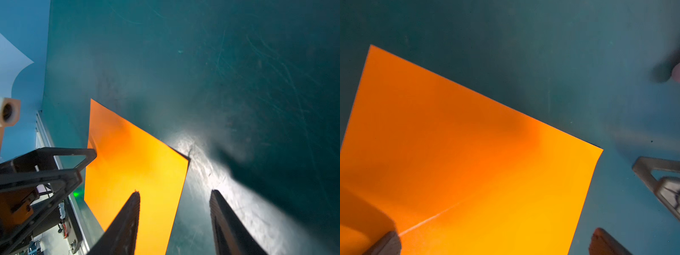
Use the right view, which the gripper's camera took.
offset from gripper axis to the sheet seen at [461, 165]: 1.8 centimeters to the left; 2.0 centimeters up
the sheet seen at [461, 165] z-depth: 10.8 centimeters
